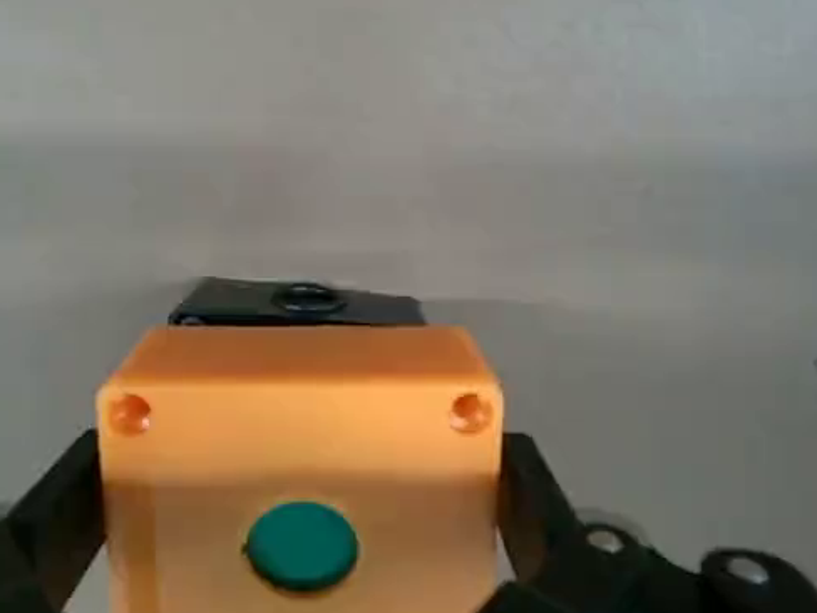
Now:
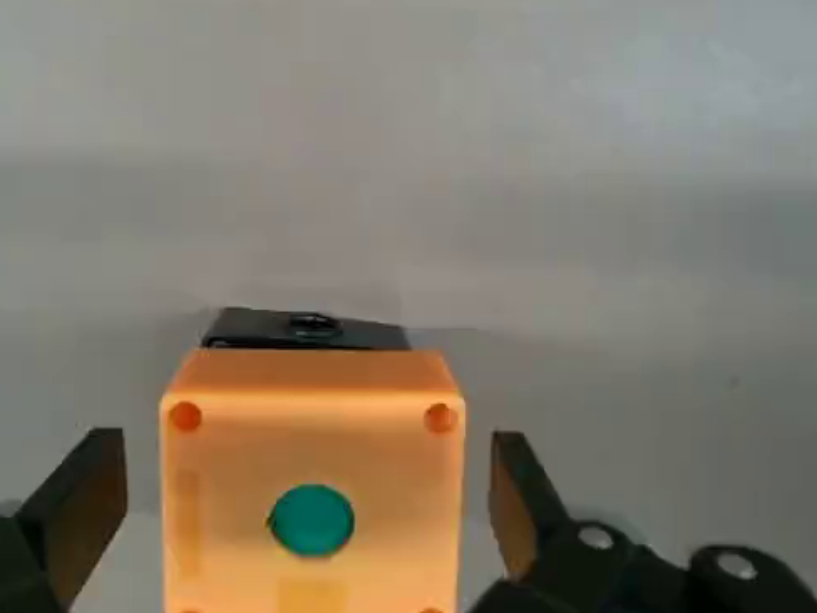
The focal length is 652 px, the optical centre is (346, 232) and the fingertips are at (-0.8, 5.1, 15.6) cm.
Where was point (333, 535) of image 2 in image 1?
[331, 564]
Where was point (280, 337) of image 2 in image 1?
[267, 312]
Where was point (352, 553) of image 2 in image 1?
[357, 587]
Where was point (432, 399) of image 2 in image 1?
[458, 388]
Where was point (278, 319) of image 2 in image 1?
[265, 290]
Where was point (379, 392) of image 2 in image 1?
[386, 381]
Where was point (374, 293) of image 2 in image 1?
[379, 263]
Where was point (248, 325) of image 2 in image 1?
[231, 298]
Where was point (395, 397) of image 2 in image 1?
[409, 387]
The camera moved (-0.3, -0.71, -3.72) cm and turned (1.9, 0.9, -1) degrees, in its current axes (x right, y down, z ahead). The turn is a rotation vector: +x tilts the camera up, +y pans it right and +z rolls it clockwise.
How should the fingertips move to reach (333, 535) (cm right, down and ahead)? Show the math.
In image 1: (331, 564)
Lens distortion: small
Corrected for the turn = (331, 564) rotated by (-1.9, -0.9, 1) degrees = (314, 591)
Disparity in y = 591 − 535 = 56 px
Pixels from centre = 591 − 232 = 359 px
Depth = (focal length × move down − pixels from centre × move ahead) ÷ disparity = (652 × (-0.71) − 359 × (-3.72)) ÷ 56 = (-462.92 − (-1335.48)) ÷ 56 = 872.56 ÷ 56 = 15.6 cm
Right of the camera = (x − centre x) × depth ÷ focal length = (333 − 346) × 15.6 ÷ 652 = -0.3 cm
Down from the camera = (y − centre y) × depth ÷ focal length = (535 − 232) × 15.6 ÷ 652 = 7.2 cm
Offset = (right, down, depth) − fingertips = (-0.3, 7.2, 15.6) − (-0.8, 5.1, 15.6) = (0.5, 2.1, 0.0) cm
Between the fingers? no
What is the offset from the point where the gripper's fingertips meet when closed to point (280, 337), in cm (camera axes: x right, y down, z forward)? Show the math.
In image 1: (267, 312)
Lens distortion: small
Corrected for the turn = (267, 312) rotated by (-1.9, -0.9, 1) degrees = (255, 333)
Disparity in x = 255 − 280 = -25 px
Pixels from centre = 255 − 346 = -91 px
Depth = (focal length × move right − pixels from centre × move ahead) ÷ disparity = (652 × (-0.3) − (-91) × (-3.72)) ÷ (-25) = (-195.6 − 338.52) ÷ (-25) = -534.12 ÷ (-25) = 21.4 cm
Right of the camera = (x − centre x) × depth ÷ focal length = (280 − 346) × 21.4 ÷ 652 = -2.2 cm
Down from the camera = (y − centre y) × depth ÷ focal length = (337 − 232) × 21.4 ÷ 652 = 3.4 cm
Offset = (right, down, depth) − fingertips = (-2.2, 3.4, 21.4) − (-0.8, 5.1, 15.6) = (-1.4, -1.7, 5.8) cm
Between the fingers? no
